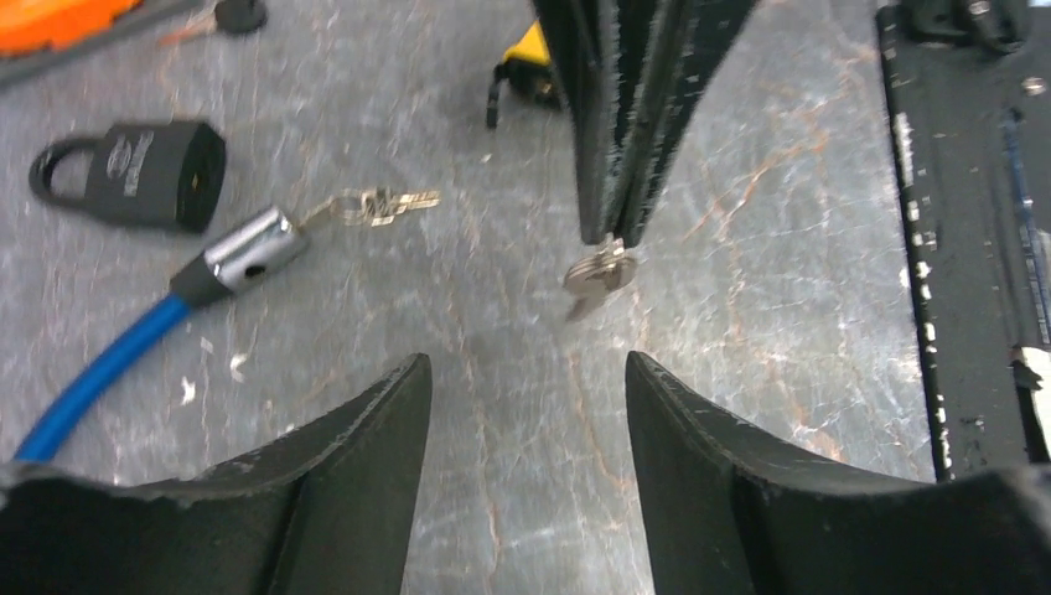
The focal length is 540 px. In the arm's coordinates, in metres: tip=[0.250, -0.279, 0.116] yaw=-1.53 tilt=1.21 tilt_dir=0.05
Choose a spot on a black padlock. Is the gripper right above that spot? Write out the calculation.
Black padlock: at (159, 161)
Where the gripper would land: (535, 412)
Error right in the picture ≈ -0.176 m
Error up in the picture ≈ 0.111 m
Picture right, in the arm's axes = (cos(yaw), sin(yaw)) = (cos(-1.53), sin(-1.53)) = (0.041, -0.999)
Picture up, in the arm's axes = (-sin(yaw), cos(yaw)) = (0.999, 0.041)
Move = error right · picture right + error up · picture up = -0.176 · (0.041, -0.999) + 0.111 · (0.999, 0.041) = (0.104, 0.180) m
Target = tip + move = (0.250, -0.279) + (0.104, 0.180) = (0.354, -0.099) m
Distance to move = √(0.104² + 0.180²) = 0.208 m
Lined up (within 0.02 m)? 0.208 ≥ 0.02, so no
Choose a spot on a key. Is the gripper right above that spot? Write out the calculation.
Key: at (246, 24)
Where the gripper would land: (535, 412)
Error right in the picture ≈ -0.163 m
Error up in the picture ≈ 0.215 m
Picture right, in the arm's axes = (cos(yaw), sin(yaw)) = (cos(-1.53), sin(-1.53)) = (0.041, -0.999)
Picture up, in the arm's axes = (-sin(yaw), cos(yaw)) = (0.999, 0.041)
Move = error right · picture right + error up · picture up = -0.163 · (0.041, -0.999) + 0.215 · (0.999, 0.041) = (0.208, 0.172) m
Target = tip + move = (0.250, -0.279) + (0.208, 0.172) = (0.458, -0.107) m
Distance to move = √(0.208² + 0.172²) = 0.270 m
Lined up (within 0.02 m)? 0.270 ≥ 0.02, so no
